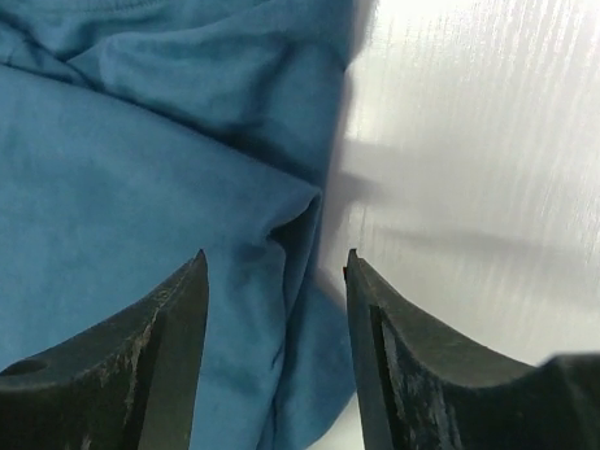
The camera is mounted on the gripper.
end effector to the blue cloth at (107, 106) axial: 0.070 metres
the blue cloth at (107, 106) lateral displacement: Left: 0.065 metres
